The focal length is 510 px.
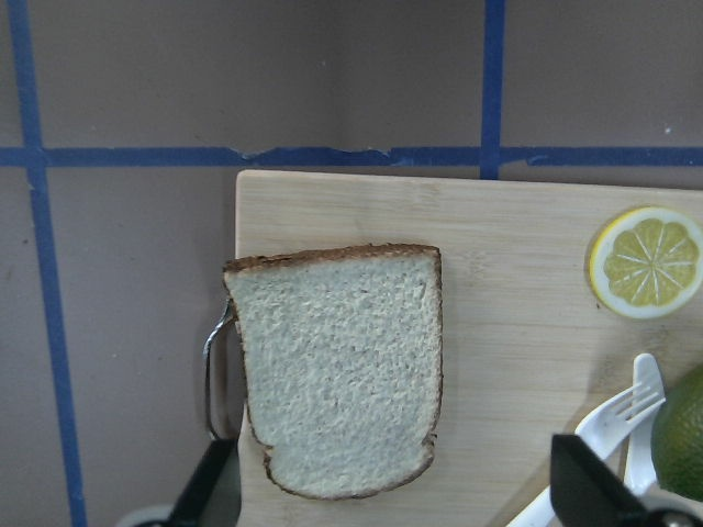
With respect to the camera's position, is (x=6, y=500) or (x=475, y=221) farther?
(x=6, y=500)

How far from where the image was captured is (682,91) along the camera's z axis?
242mm

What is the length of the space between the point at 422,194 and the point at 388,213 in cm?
1.8

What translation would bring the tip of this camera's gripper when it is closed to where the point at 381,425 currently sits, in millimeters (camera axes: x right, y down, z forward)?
(2, 20, 85)

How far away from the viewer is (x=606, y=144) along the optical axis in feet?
0.813

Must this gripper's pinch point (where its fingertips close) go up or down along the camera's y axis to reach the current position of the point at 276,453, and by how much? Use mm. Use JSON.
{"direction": "down", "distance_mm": 36}

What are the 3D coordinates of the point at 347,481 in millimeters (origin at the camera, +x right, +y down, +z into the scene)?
(-3, 107, 252)

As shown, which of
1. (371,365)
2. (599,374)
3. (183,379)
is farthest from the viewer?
(183,379)

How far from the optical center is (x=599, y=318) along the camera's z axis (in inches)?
9.98

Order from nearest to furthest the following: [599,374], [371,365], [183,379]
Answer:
[371,365]
[599,374]
[183,379]

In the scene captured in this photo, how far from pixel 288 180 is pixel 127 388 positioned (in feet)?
0.486

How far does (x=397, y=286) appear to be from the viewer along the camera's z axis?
23.1 centimetres

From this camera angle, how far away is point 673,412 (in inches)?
9.46

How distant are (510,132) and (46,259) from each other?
24.6 cm

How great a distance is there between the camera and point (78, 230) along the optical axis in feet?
0.865

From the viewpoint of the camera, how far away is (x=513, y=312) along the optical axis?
10.04 inches

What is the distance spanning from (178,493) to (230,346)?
0.099 m

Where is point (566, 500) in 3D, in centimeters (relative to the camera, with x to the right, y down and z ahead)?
(5.6, 6.2, 13.4)

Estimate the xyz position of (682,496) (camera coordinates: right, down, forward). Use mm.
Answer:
(154, 109, 237)

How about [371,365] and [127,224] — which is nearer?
[371,365]

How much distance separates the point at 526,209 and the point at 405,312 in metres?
0.077

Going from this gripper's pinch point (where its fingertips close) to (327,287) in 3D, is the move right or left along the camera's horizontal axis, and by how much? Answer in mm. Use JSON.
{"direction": "left", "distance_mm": 24}

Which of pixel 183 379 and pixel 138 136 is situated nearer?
pixel 138 136

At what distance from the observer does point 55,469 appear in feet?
0.968

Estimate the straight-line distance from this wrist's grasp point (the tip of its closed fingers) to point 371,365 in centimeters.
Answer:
7.9

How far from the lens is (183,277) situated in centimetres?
26.8

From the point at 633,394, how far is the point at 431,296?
4.66 inches
